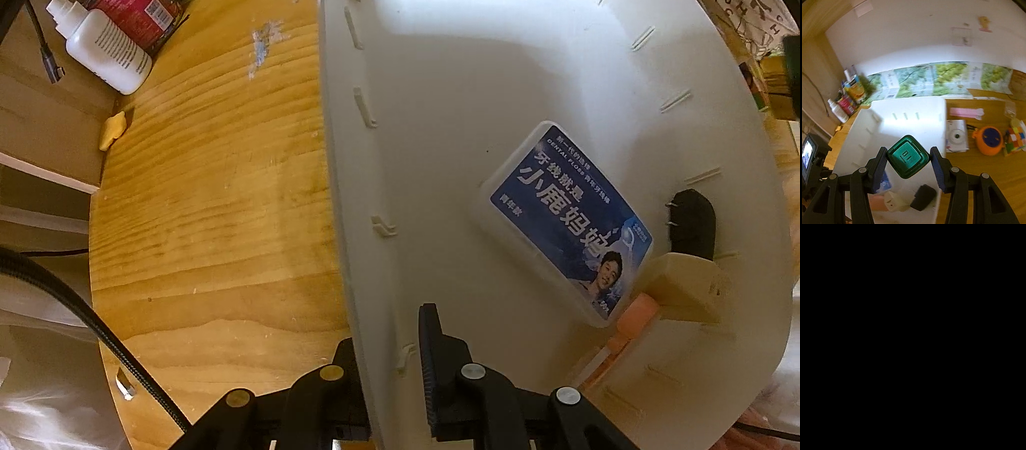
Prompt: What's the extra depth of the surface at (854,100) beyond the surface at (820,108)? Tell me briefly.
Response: Approximately 0.138m.

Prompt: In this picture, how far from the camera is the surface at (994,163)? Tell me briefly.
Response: I'd say 0.186m.

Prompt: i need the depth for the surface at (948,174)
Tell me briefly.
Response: Its depth is about 0.067m.

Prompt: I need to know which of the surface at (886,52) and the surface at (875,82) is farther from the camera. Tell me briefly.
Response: The surface at (875,82), it's more distant.

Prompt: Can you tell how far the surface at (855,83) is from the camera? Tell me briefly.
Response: 0.423m.

